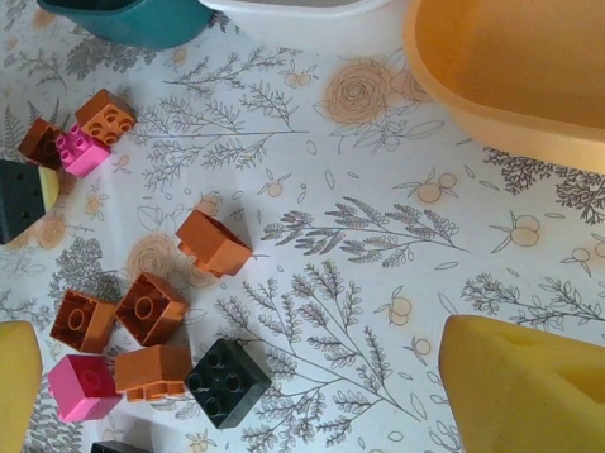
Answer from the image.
Would the right arm have the shorter reach to the orange tray near (522, 17), if arms stood at the photo's left and right edges?
yes
What sign is the small magenta pink plastic brick near (82, 152)'s horizontal offset from centre if leftward counts as positive, positive or negative?
positive
If the camera rolled a full turn around its lens axis, which side of the image would the orange tray near (522, 17) be on, left or right?
right
If the camera pans right, will the small magenta pink plastic brick near (82, 152) drift toward the middle of the frame?
no
